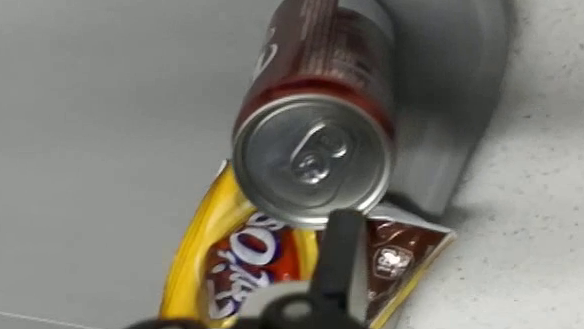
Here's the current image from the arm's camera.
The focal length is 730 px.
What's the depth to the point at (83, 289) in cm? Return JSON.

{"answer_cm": 45}

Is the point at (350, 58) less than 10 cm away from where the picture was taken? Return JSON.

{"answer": false}

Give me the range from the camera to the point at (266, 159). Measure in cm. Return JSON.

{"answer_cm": 25}

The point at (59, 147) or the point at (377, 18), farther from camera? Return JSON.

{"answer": "point at (59, 147)"}

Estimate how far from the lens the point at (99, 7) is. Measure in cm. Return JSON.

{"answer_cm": 35}

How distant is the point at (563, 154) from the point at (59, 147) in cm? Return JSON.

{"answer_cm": 25}

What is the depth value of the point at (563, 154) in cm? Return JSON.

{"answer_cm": 35}

